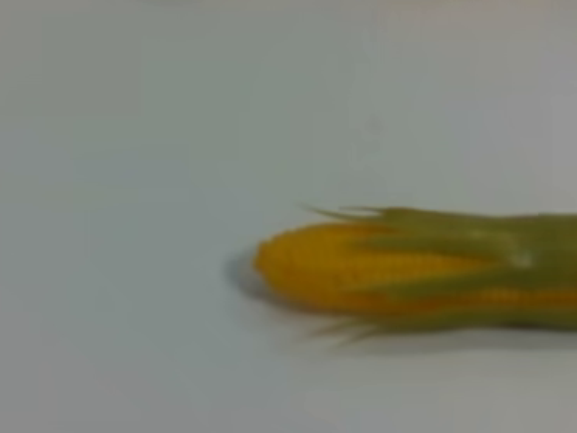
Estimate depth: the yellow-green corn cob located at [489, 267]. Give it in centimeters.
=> about 32.8 cm
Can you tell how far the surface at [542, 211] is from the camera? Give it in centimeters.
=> about 38.4 cm
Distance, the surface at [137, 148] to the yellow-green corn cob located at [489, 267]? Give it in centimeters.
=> about 16.1 cm
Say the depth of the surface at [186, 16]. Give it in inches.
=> about 18.1 in
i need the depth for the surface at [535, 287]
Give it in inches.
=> about 13.0 in
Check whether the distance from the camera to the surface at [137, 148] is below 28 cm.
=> no
